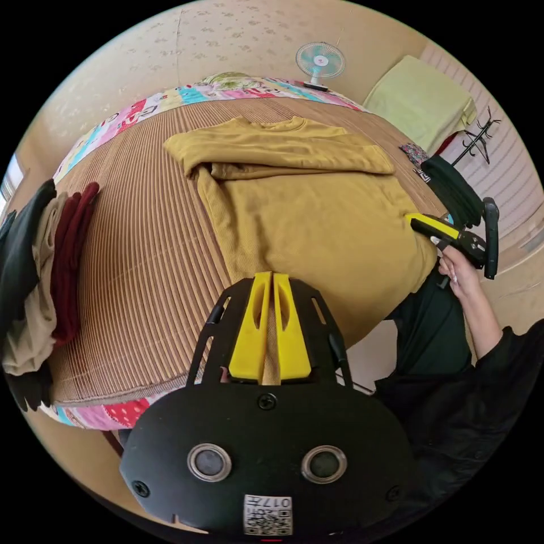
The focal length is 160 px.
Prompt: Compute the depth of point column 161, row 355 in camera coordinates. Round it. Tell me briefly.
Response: Maybe 13 cm.

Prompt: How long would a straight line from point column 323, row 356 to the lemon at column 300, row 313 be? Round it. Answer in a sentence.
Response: I can't spot any lemon.

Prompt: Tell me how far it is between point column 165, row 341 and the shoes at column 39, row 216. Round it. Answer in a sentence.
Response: I don't see the shoes anywhere in the frame.

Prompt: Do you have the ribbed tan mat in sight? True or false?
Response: true

